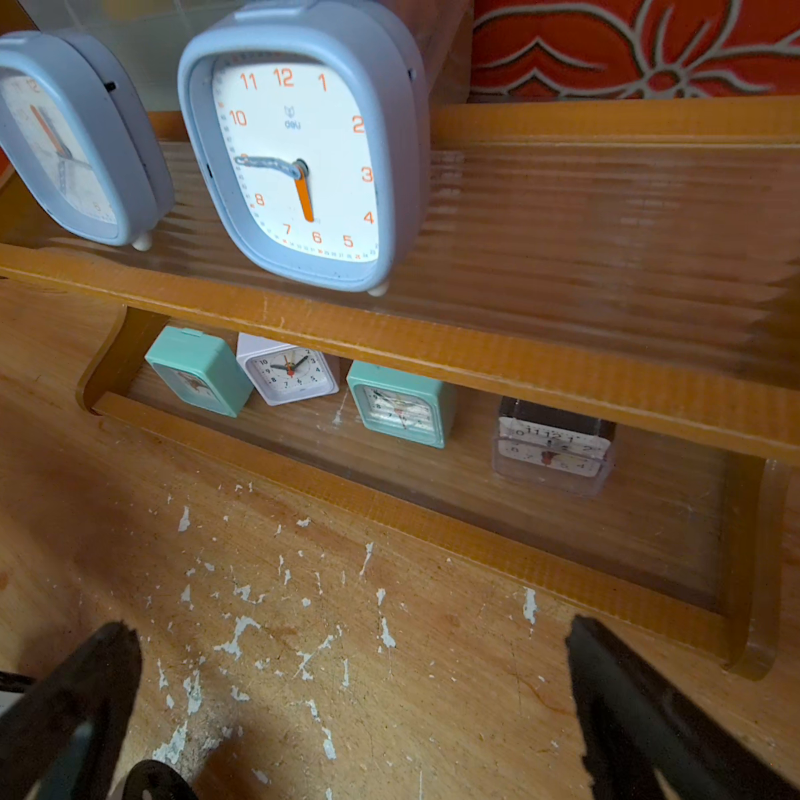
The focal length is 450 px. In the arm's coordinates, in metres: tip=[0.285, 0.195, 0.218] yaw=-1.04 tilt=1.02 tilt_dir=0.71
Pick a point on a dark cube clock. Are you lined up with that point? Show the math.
Dark cube clock: at (554, 443)
Spot straight below the gripper: (446, 665)
Offset right in the picture ~ 0.075 m
Offset up in the picture ~ 0.098 m
Picture right, in the arm's axes = (cos(yaw), sin(yaw)) = (cos(-1.04), sin(-1.04)) = (0.506, -0.862)
Picture up, in the arm's axes = (-sin(yaw), cos(yaw)) = (0.862, 0.506)
Move = offset right * picture right + offset up * picture up = 0.075 * (0.506, -0.862) + 0.098 * (0.862, 0.506) = (0.122, -0.015) m
Goal = tip + move = (0.285, 0.195) + (0.122, -0.015) = (0.407, 0.180) m
Length of the move = sqrt(0.122**2 + (-0.015)**2) = 0.123 m
Lined up (within 0.02 m)? 0.123 >= 0.02, so no
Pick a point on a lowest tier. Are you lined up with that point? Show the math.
Lowest tier: at (415, 527)
Spot straight below the gripper: (446, 665)
Offset right in the picture ~ -0.009 m
Offset up in the picture ~ 0.071 m
Picture right, in the arm's axes = (cos(yaw), sin(yaw)) = (cos(-1.04), sin(-1.04)) = (0.506, -0.862)
Picture up, in the arm's axes = (-sin(yaw), cos(yaw)) = (0.862, 0.506)
Move = offset right * picture right + offset up * picture up = -0.009 * (0.506, -0.862) + 0.071 * (0.862, 0.506) = (0.057, 0.044) m
Goal = tip + move = (0.285, 0.195) + (0.057, 0.044) = (0.342, 0.239) m
Length of the move = sqrt(0.057**2 + 0.044**2) = 0.072 m
Lined up (within 0.02 m)? 0.072 >= 0.02, so no
